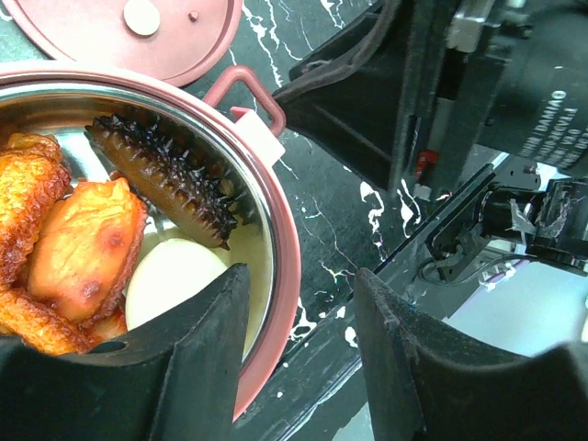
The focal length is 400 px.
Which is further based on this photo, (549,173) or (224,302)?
(549,173)

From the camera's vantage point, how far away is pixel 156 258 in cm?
16.9

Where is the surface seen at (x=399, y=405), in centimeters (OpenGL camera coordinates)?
(2.0, -3.4, -7.2)

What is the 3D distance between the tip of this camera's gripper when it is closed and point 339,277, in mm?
240

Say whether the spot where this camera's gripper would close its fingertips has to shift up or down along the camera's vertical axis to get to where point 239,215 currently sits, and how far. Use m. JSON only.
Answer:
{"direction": "up", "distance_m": 0.021}

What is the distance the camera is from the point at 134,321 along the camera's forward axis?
16.2cm

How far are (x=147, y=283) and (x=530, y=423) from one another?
0.15 meters

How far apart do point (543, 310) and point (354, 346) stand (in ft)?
1.19

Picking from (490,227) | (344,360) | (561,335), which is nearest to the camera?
(344,360)

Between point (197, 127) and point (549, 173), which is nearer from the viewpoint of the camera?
point (197, 127)

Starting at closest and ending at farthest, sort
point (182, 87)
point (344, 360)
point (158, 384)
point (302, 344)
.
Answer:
point (158, 384) → point (182, 87) → point (302, 344) → point (344, 360)

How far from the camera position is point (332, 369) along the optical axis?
1.319 ft

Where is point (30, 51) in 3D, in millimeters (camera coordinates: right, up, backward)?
(-156, 100, -238)

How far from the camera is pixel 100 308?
171 mm

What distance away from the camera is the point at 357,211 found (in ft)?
1.24

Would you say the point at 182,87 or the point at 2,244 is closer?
the point at 2,244

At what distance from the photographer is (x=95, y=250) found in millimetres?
159

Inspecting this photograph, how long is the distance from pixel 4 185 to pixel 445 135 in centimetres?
15.4

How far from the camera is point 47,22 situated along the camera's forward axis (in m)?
0.24

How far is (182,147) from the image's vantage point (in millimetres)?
167

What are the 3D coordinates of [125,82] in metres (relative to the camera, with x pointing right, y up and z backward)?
(-0.052, 0.042, -0.123)

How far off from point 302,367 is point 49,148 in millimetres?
305

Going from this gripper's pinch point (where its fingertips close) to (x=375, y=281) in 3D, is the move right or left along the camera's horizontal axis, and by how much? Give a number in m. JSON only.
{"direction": "right", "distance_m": 0.023}

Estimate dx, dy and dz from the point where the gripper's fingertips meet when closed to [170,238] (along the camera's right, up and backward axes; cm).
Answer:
(-5.8, 1.1, -3.3)

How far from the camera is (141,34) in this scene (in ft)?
0.84

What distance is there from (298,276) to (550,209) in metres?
0.33

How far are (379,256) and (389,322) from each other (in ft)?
1.06
